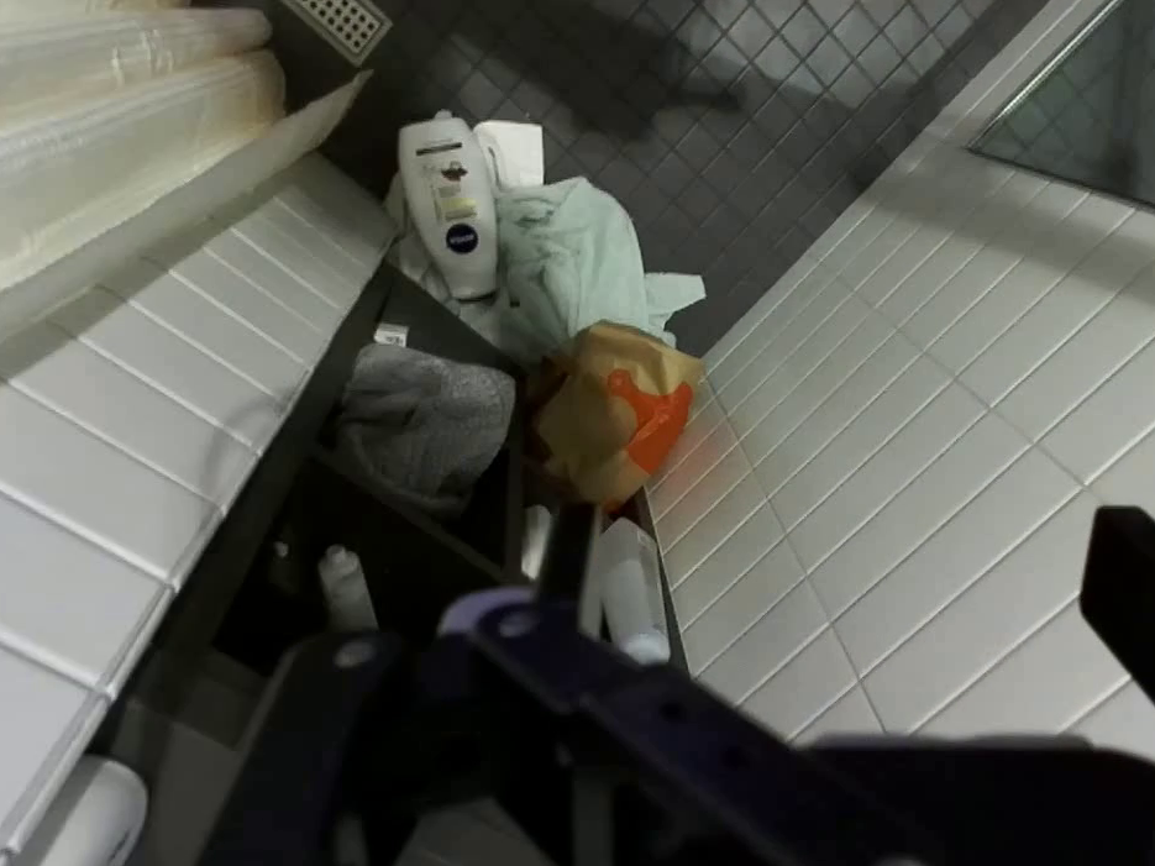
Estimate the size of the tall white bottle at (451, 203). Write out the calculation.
Real span ≈ 22.5 cm
Endpoints: (431, 120), (475, 296)
Span in the image = √((475 − 431)² + (296 − 120)²) = 181 px
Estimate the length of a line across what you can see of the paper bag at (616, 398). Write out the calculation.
Real span ≈ 19.9 cm
Endpoints: (573, 488), (647, 335)
Span in the image = √((647 − 573)² + (488 − 335)²) = 170 px
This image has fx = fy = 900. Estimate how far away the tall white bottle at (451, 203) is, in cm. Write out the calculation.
Depth = focal length × real span ÷ span in the image = 900 × 22.5 ÷ 181 = 111.9 cm
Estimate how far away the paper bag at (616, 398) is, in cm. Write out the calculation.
Depth = focal length × real span ÷ span in the image = 900 × 19.9 ÷ 170 = 105.4 cm
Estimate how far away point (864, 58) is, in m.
1.23
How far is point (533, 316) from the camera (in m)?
1.20
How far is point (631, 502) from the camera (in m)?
1.18
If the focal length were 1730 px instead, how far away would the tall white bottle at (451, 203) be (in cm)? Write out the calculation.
Depth = focal length × real span ÷ span in the image = 1730 × 22.5 ÷ 181 = 215.1 cm
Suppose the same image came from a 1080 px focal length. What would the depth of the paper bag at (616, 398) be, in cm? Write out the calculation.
Depth = focal length × real span ÷ span in the image = 1080 × 19.9 ÷ 170 = 126.4 cm
